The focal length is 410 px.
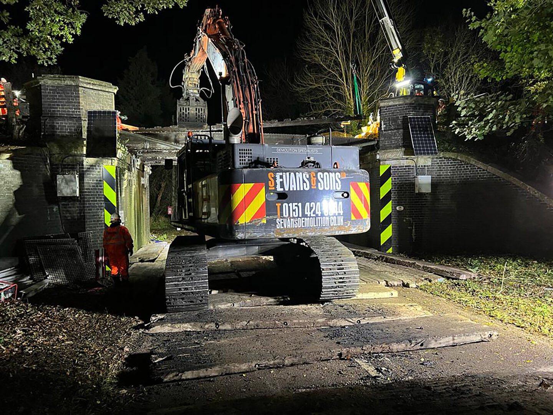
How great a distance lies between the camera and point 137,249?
38.7 feet

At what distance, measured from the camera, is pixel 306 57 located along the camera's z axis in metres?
22.7

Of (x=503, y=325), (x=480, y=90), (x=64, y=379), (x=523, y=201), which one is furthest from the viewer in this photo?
(x=480, y=90)

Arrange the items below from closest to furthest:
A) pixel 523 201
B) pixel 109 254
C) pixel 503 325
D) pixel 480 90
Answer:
pixel 503 325 → pixel 109 254 → pixel 523 201 → pixel 480 90

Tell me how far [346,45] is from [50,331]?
20661mm

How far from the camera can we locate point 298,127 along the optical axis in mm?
25328

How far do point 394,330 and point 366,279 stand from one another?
7.66 feet

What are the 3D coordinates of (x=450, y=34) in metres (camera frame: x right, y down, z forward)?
(9.58, -9.51, 22.34)

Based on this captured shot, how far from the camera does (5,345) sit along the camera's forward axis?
14.1ft

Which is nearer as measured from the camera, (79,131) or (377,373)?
(377,373)

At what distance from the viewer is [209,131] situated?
641 cm

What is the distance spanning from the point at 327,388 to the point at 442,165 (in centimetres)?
783

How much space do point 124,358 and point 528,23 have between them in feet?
25.4

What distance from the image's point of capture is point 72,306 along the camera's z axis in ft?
19.6

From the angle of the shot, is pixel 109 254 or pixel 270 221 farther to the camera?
pixel 109 254

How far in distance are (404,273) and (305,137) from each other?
10.4 ft

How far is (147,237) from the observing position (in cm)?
1456

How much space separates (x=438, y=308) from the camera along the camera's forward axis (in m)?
5.62

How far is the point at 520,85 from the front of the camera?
1164 centimetres

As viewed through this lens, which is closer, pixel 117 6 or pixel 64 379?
pixel 64 379

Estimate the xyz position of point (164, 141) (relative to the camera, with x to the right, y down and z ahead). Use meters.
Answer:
(-3.16, -1.87, 11.46)

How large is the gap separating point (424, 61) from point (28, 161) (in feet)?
69.5

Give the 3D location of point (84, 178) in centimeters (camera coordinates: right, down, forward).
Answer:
(-391, -58, 828)
